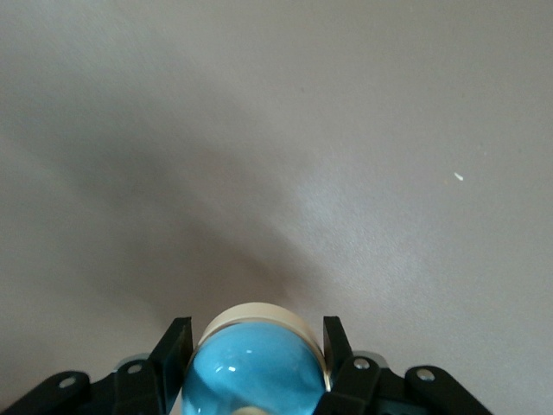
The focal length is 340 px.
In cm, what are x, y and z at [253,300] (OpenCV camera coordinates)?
(-1.4, 5.2, 18.9)

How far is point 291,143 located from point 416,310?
0.12 m

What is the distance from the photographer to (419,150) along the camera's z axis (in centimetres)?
18.7

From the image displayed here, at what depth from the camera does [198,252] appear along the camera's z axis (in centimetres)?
18.4

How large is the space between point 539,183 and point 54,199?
27.3 cm

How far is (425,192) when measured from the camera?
0.622 feet

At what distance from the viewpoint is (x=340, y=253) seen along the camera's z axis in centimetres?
19.0

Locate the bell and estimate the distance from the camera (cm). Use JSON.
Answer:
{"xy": [255, 372], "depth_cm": 11.9}

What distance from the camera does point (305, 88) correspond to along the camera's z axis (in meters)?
0.18

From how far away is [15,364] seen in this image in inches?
7.19

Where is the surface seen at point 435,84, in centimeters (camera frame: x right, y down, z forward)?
(8.7, -6.9, 18.4)

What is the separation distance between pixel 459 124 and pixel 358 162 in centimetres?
6.2

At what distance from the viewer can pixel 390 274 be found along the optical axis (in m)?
0.19

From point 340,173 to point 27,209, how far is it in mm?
169

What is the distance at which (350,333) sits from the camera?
0.637 ft
